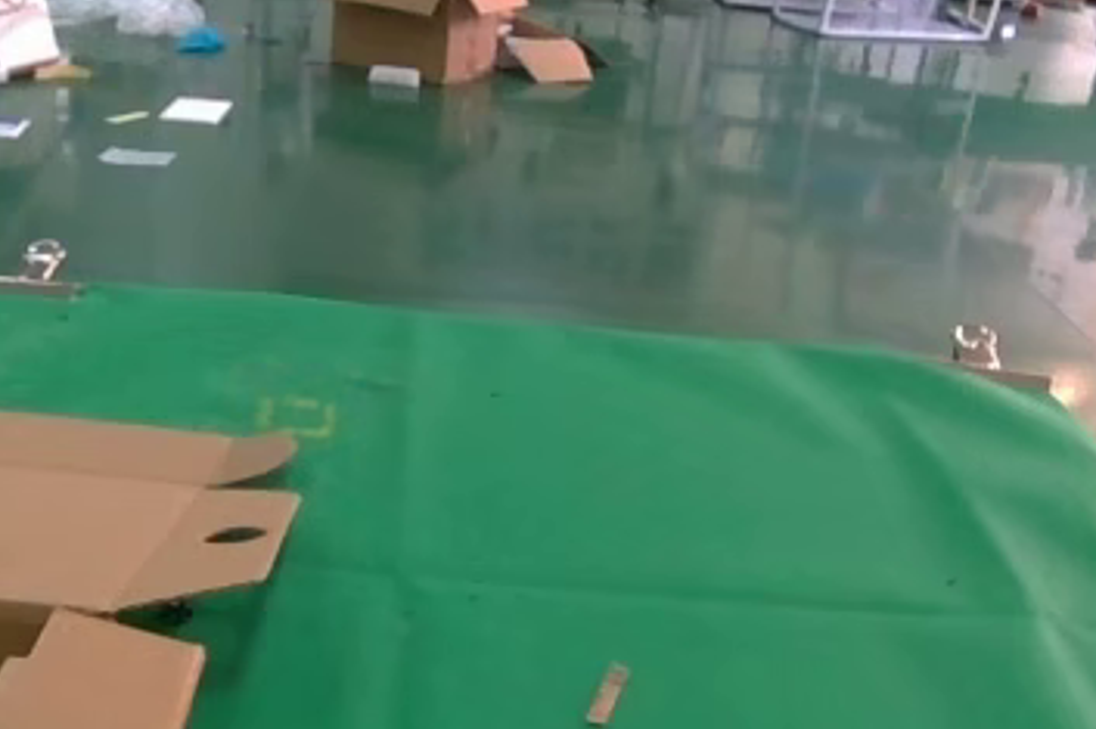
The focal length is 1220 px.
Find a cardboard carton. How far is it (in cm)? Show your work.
Location: (417, 17)
Edges: (333, 14), (497, 28)
Apparent size = √((497 − 333)² + (28 − 14)²) = 165 px
True size ≈ 56.1 cm
Depth = focal length × true size ÷ apparent size = 1220 × 56.1 ÷ 165 = 414.8 cm
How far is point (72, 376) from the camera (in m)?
0.657
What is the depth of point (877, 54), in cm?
469.9
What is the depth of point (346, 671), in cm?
45.4
